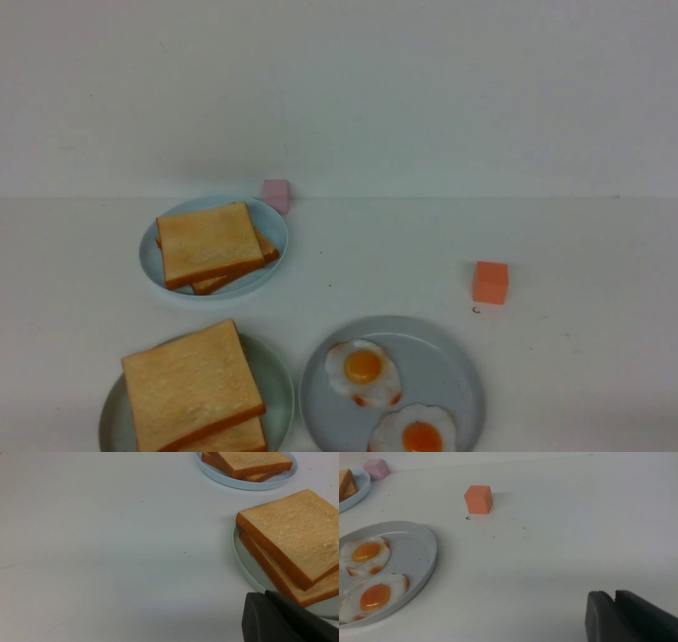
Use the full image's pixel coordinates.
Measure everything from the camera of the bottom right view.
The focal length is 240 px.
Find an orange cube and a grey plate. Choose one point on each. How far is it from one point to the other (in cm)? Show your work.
Orange cube: at (478, 499), depth ≈ 39.1 cm
Grey plate: at (418, 542), depth ≈ 36.9 cm
Difference in the image plane ≈ 11.4 cm
Depth difference = 39.1 - 36.9 = 2.2 cm
Straight-line distance = √(difference in the image plane² + depth difference²) = √(11.4² + 2.2²) = 11.6 cm
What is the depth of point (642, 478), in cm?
44.0
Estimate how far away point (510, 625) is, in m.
0.26
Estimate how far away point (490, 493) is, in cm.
41.0
